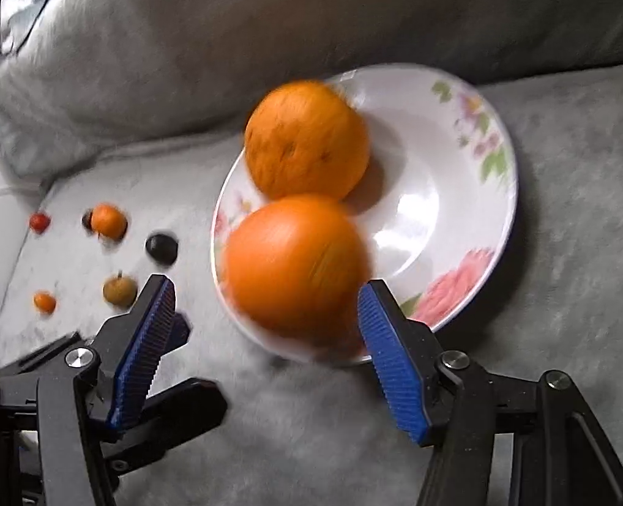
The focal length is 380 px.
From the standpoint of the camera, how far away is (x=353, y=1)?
0.181 meters

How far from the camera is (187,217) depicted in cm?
29.6

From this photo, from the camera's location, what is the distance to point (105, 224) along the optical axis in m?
0.318

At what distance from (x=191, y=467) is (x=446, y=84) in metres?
0.270

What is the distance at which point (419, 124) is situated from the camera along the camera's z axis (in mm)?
207

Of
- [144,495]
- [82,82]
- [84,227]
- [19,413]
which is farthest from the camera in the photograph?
[84,227]

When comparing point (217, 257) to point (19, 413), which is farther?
point (217, 257)

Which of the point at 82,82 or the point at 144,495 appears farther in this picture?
the point at 82,82

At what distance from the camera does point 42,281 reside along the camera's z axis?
1.275 feet

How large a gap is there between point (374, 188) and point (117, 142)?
0.337 meters

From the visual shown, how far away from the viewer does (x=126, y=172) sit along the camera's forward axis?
1.261ft

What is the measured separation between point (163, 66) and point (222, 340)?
202 mm

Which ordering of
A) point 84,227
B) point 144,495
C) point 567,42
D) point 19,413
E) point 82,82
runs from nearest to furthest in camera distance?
point 19,413 → point 567,42 → point 144,495 → point 82,82 → point 84,227

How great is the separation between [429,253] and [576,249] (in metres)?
0.077

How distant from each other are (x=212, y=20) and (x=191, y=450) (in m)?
0.272

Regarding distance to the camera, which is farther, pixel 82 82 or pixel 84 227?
pixel 84 227

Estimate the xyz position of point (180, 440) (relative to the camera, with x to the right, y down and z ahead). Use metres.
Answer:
(-0.037, 0.059, 0.101)

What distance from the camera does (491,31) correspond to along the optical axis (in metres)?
0.179

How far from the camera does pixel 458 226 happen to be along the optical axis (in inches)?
6.80

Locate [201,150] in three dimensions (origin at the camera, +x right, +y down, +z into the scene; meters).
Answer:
(-0.102, -0.095, 0.330)

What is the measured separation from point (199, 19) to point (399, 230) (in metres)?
0.180

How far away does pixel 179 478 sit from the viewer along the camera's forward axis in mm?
196

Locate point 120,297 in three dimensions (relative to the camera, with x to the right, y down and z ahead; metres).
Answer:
(-0.153, 0.041, 0.278)
